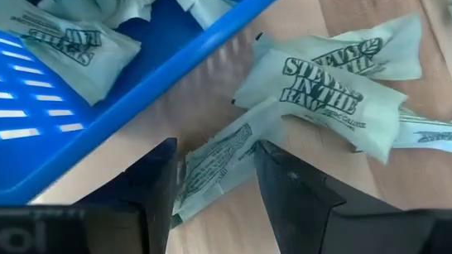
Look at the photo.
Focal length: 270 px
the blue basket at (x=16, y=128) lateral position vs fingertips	6.0 centimeters left
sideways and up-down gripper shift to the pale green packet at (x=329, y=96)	3.9 centimeters right, 2.6 centimeters up
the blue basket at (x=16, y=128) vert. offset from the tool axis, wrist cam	2.4 centimeters up
